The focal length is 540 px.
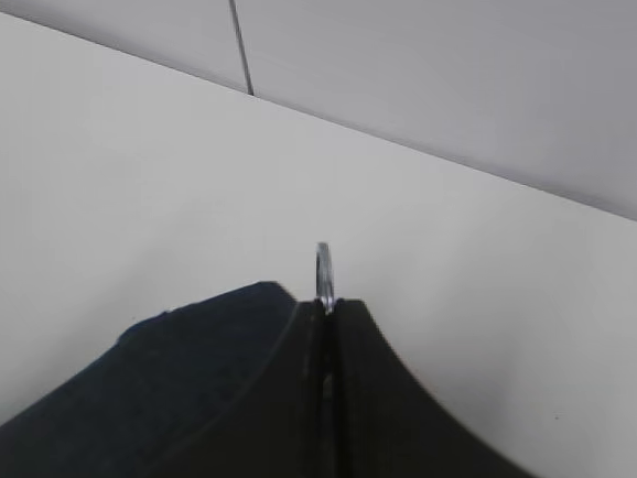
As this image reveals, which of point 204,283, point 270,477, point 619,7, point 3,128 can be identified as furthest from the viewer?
point 3,128

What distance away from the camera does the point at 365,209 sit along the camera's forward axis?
1.365ft

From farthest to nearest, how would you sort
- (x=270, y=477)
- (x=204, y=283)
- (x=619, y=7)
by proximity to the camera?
1. (x=204, y=283)
2. (x=619, y=7)
3. (x=270, y=477)

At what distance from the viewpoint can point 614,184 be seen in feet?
1.323

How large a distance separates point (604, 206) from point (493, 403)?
19.9 centimetres

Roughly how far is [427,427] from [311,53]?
0.427m

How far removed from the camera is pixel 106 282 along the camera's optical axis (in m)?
0.398

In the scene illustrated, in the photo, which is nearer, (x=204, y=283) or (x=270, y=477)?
(x=270, y=477)

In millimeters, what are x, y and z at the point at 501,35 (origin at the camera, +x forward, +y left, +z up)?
(358, -123, 137)

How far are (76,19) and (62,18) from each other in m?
0.025

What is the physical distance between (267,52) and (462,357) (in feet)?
1.024

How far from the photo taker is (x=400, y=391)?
0.082 metres

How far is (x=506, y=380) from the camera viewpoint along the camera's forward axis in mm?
332

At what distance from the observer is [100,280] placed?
1.309ft

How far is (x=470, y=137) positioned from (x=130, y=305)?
292 millimetres

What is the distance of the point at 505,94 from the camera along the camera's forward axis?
39.1 cm

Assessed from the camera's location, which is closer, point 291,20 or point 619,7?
point 619,7

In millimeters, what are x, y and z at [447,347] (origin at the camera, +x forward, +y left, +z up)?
(347, -83, -69)

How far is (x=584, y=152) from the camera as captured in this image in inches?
15.51

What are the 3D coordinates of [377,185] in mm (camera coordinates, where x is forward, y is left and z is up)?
(430, -47, 43)

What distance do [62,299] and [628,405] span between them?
1.229 feet

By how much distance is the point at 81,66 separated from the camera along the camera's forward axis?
0.551 metres
